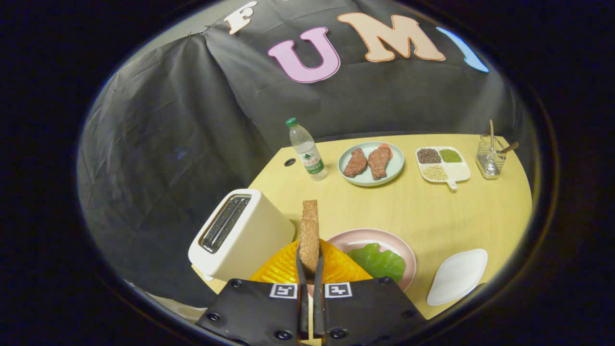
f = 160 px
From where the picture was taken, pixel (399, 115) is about 19.6 in away.
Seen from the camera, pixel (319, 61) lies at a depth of 16.7 in.
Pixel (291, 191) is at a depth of 19.8 in.
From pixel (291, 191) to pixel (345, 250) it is 11.4 in.
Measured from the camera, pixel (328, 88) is 20.5 in away.
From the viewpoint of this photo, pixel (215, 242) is 7.8 in away.
